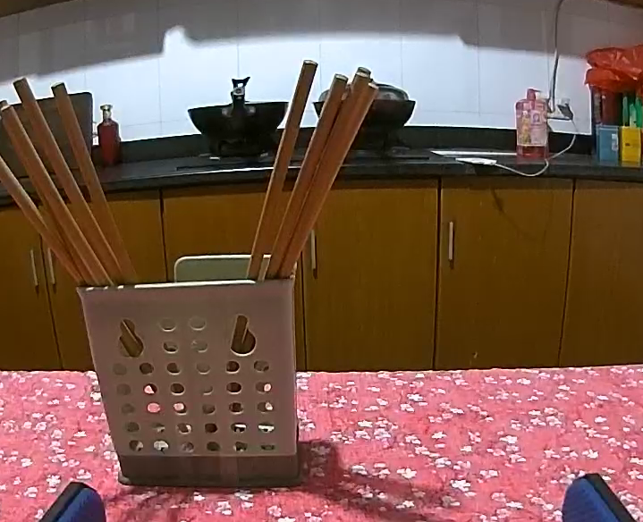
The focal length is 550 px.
1. From where this photo was taken, how far away is the beige perforated utensil holder @ <203, 384>, in cm? A rough figure will do.
33
2. From where this photo was taken, how far away is the red floral cloth @ <515, 505>, in cm? A rough figure will do.
32
3. From where this photo was taken, how far away is the spot at pixel <576, 69>, in cm? A rough figure will do.
198
4. From where this photo was taken, how far away is the spot at pixel <632, 145>, in cm? A rough figure will do.
181
5. From where this photo was taken, how far away is the spot at pixel <293, 506>, in cm? A rough figure will do.
33
6. From where this photo was taken, how far away is the spot at pixel <490, 357>, in cm? A rough figure will do.
162
7. Is it more than 82 centimeters from the camera to the spot at pixel <322, 21>?
Yes.
8. The spot at pixel <238, 71>: more than 80 centimeters from the lens or not?
Yes.
